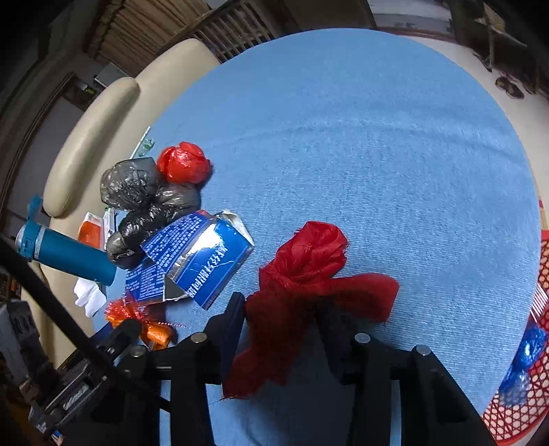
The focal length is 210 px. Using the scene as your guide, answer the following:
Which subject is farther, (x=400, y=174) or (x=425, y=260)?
(x=400, y=174)

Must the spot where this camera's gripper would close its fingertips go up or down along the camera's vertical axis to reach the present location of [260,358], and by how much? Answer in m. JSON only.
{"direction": "down", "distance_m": 0.029}

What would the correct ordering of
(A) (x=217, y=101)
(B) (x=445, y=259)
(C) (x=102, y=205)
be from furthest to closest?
(C) (x=102, y=205)
(A) (x=217, y=101)
(B) (x=445, y=259)

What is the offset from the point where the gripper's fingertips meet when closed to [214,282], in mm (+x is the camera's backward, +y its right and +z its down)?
(-27, -50, -5)

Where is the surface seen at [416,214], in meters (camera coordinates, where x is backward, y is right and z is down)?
(-0.110, 0.086, -0.017)

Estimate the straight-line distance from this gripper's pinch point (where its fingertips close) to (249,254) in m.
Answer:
0.047

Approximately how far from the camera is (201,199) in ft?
0.700

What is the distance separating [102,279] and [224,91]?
1.388ft

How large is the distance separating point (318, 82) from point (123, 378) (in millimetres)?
306

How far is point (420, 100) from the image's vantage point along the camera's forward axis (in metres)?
0.130

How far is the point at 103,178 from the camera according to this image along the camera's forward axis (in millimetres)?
173

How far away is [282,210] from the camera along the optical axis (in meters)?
0.159

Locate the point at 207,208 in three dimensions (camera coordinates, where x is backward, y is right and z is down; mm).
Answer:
(-204, -72, -34)

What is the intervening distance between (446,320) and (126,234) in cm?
26.3

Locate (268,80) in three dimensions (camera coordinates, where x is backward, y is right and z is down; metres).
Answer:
(-0.255, -0.014, -0.247)

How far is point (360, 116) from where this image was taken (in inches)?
6.11

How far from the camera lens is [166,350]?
70mm

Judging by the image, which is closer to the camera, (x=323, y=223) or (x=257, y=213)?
(x=323, y=223)

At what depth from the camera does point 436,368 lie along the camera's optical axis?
5.0cm

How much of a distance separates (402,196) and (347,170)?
0.046 meters

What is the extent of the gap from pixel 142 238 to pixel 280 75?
0.291m

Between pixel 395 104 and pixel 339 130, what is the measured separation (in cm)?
6.5

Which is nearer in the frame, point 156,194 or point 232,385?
point 232,385

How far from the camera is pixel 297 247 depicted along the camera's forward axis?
12.2 centimetres

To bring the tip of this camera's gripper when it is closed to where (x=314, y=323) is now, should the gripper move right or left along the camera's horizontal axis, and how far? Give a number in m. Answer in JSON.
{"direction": "right", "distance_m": 0.021}

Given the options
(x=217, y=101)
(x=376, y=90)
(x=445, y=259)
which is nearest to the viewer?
(x=445, y=259)

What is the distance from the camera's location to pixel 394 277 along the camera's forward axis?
106 mm
